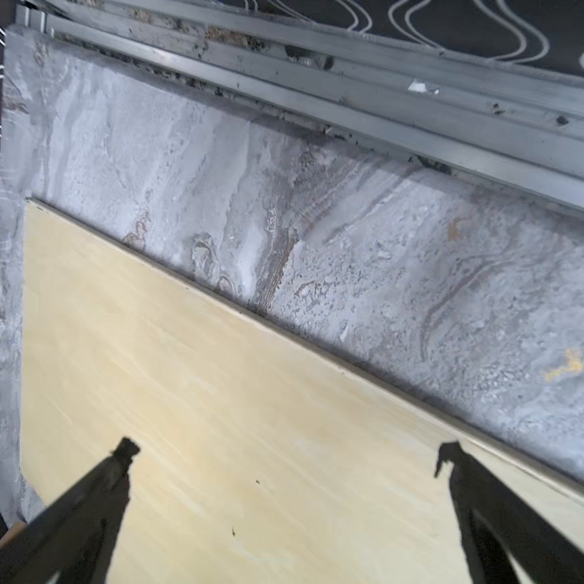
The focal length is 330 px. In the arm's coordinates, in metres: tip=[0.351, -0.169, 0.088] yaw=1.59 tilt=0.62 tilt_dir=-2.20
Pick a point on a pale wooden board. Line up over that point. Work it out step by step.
Pale wooden board: pixel (287, 488)
Where the gripper would land: (370, 384)
Offset right in the picture ~ -0.047 m
Offset up in the picture ~ -0.070 m
Picture right, in the arm's axes = (cos(yaw), sin(yaw)) = (cos(1.59), sin(1.59)) = (-0.019, 1.000)
Picture up, in the arm's axes = (-sin(yaw), cos(yaw)) = (-1.000, -0.019)
Move = offset right * picture right + offset up * picture up = -0.047 * (-0.019, 1.000) + (-0.070) * (-1.000, -0.019) = (0.071, -0.046) m
Goal = tip + move = (0.351, -0.169) + (0.071, -0.046) = (0.422, -0.215) m
Length of the move = sqrt(0.071**2 + (-0.046)**2) = 0.085 m
Already lined up (within 0.02 m)? 0.085 >= 0.02, so no
